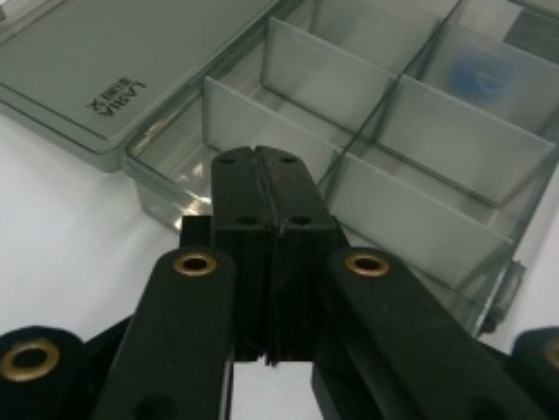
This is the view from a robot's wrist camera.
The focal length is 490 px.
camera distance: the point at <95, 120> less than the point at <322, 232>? nope
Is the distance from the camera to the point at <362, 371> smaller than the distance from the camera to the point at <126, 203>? yep
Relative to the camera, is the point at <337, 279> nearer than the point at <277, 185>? yep
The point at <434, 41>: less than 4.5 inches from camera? nope
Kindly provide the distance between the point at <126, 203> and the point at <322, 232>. approx. 5.5 inches
